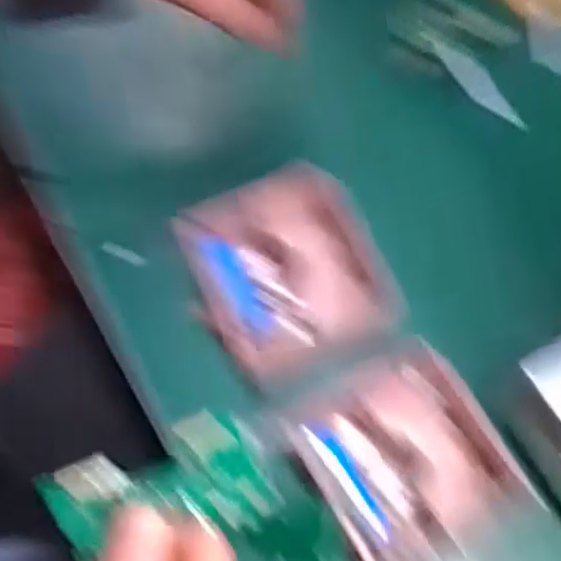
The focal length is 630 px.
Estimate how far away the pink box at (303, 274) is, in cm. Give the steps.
Endpoints: (251, 182), (324, 356)
True size ~ 12.5 cm
Size in pixels = sqrt((324 - 251)**2 + (356 - 182)**2) = 189 px
Distance from the camera = focal length * true size / size in pixels = 630 * 12.5 / 189 = 41.7 cm
